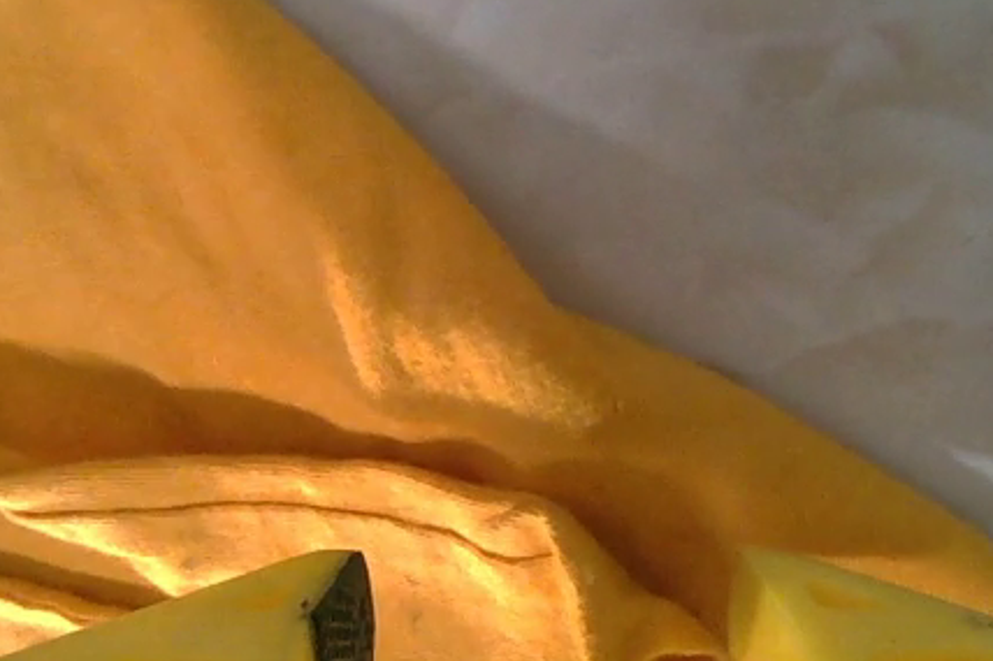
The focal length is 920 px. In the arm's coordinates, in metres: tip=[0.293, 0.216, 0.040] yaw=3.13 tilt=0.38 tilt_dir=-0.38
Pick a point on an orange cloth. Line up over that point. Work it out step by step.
Orange cloth: pixel (158, 323)
Going straight down, the gripper lands at: (611, 484)
Error right in the image: about -0.068 m
Error up in the image: about 0.012 m
Image right, in the arm's axes = (cos(yaw), sin(yaw)) = (cos(3.13), sin(3.13)) = (-1.000, 0.012)
Image up, in the arm's axes = (-sin(yaw), cos(yaw)) = (-0.012, -1.000)
Move = error right * image right + error up * image up = -0.068 * (-1.000, 0.012) + 0.012 * (-0.012, -1.000) = (0.068, -0.013) m
New position = tip + move = (0.293, 0.216) + (0.068, -0.013) = (0.361, 0.203) m
Length of the move = sqrt(0.068^2 + (-0.013)^2) = 0.069 m
Lined up before the move (within 0.02 m)? 0.069 >= 0.02, so no
